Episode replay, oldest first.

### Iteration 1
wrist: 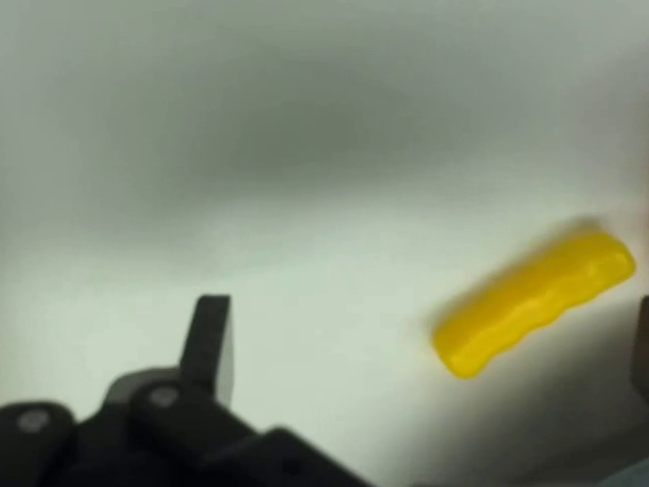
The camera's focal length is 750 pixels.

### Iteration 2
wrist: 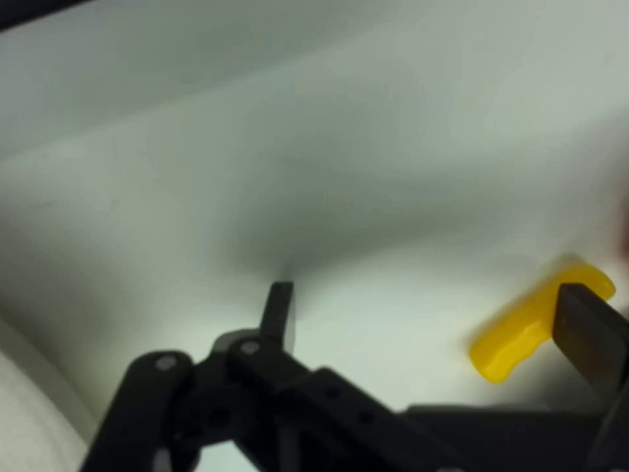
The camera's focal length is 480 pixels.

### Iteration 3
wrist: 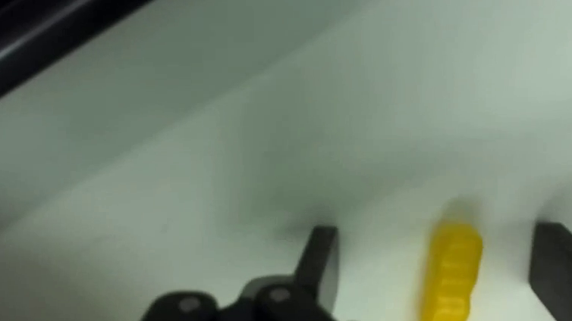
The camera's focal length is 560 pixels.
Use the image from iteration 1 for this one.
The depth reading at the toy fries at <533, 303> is 192 mm.
